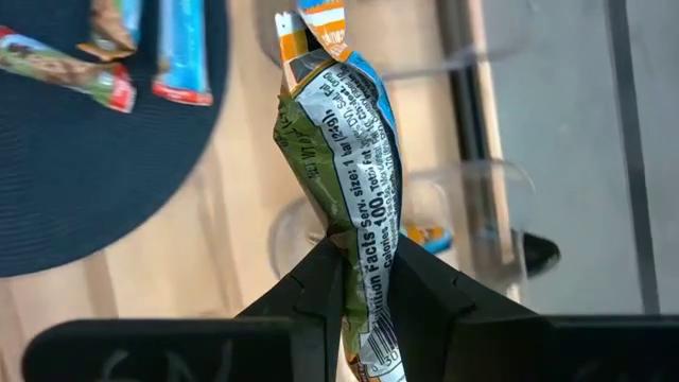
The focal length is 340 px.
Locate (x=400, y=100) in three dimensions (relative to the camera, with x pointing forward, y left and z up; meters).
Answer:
(0.310, -0.057, 0.078)

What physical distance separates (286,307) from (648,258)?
182.9 cm

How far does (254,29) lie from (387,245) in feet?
0.868

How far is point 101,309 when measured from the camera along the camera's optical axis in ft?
0.919

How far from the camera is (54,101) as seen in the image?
26.5 centimetres

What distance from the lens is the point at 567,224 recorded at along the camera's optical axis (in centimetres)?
130.3

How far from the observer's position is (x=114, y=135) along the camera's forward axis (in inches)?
10.70

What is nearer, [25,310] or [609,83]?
[25,310]

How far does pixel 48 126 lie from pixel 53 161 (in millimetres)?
27

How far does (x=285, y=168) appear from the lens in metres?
0.298

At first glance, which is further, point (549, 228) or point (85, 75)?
point (549, 228)

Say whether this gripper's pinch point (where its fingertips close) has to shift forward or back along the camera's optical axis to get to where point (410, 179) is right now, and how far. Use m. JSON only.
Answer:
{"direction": "forward", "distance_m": 0.204}

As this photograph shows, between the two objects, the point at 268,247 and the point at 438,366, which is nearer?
the point at 438,366

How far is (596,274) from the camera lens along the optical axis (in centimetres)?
133.3

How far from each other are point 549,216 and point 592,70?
0.576m

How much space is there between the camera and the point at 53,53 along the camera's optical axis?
0.246 metres

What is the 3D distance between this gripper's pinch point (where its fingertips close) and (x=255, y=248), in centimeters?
20.7

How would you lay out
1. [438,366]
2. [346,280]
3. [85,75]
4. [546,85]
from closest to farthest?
[438,366] → [346,280] → [85,75] → [546,85]

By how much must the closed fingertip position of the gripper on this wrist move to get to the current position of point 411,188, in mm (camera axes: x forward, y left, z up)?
(204, -57, 18)

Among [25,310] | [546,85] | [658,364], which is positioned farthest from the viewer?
[546,85]

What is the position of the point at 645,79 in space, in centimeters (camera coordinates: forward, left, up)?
(132.5, -119.6, 42.0)

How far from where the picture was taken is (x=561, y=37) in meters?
1.261

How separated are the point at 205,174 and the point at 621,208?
161.2cm

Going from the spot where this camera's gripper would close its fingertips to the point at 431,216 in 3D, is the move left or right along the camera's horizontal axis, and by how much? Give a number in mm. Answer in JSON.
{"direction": "right", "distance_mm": 75}

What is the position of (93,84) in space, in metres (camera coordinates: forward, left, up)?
(0.251, 0.178, 0.076)

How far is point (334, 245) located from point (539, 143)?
1410 mm

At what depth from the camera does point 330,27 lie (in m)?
0.076
